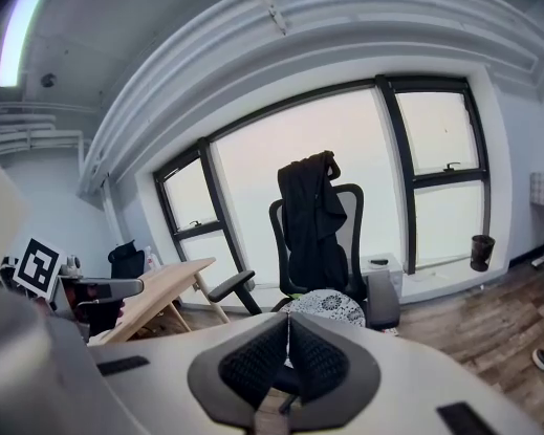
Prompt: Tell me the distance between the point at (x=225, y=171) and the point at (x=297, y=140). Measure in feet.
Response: roughly 2.3 ft

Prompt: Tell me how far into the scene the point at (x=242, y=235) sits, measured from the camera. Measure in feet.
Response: roughly 5.0 ft

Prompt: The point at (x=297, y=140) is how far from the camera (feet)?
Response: roughly 3.9 ft

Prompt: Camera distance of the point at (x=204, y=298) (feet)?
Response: roughly 5.4 ft

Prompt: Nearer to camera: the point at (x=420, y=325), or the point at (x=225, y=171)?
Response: the point at (x=420, y=325)

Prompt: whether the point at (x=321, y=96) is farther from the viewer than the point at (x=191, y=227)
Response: no

